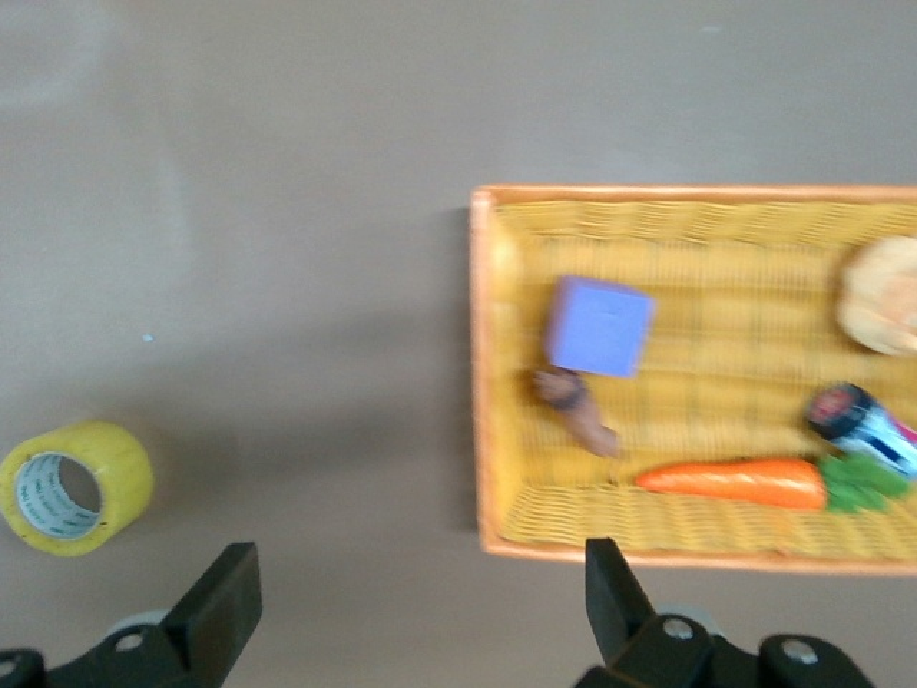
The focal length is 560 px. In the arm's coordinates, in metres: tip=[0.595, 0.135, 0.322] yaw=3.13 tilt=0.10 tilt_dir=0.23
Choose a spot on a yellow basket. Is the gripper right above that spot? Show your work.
Yellow basket: pixel (737, 264)
Spot straight below the gripper: (475, 380)
Error right in the picture ≈ 0.209 m
Error up in the picture ≈ 0.082 m
Picture right, in the arm's axes = (cos(yaw), sin(yaw)) = (cos(3.13), sin(3.13)) = (-1.000, 0.012)
Picture up, in the arm's axes = (-sin(yaw), cos(yaw)) = (-0.012, -1.000)
Move = error right × picture right + error up × picture up = 0.209 × (-1.000, 0.012) + 0.082 × (-0.012, -1.000) = (-0.210, -0.079) m
Target = tip + move = (0.595, 0.135) + (-0.210, -0.079) = (0.385, 0.056) m
Distance to move = √((-0.210)² + (-0.079)²) = 0.224 m
Lined up (within 0.02 m)? 0.224 ≥ 0.02, so no
